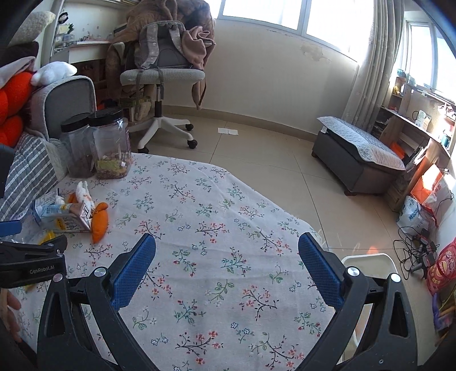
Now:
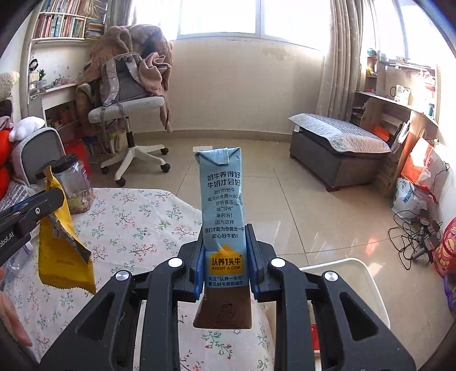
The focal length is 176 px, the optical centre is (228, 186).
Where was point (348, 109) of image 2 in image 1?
[371, 121]
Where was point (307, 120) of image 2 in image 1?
[335, 124]
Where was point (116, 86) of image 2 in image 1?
[156, 52]
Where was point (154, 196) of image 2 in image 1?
[210, 170]
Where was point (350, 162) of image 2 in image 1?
[371, 172]
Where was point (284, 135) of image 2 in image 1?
[308, 133]
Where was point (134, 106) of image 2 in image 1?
[175, 74]
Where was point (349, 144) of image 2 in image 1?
[373, 156]
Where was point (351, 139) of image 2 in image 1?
[375, 151]
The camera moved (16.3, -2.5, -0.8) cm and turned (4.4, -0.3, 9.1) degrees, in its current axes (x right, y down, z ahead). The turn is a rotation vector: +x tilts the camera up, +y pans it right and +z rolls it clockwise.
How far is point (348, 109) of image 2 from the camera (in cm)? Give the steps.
Same point in image 1: (371, 121)
Lens distortion: too large to triangulate
Depth ≈ 126.3 cm
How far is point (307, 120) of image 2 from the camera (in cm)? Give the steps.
Same point in image 1: (335, 124)
Lens distortion: too large to triangulate
Depth ≈ 110.9 cm
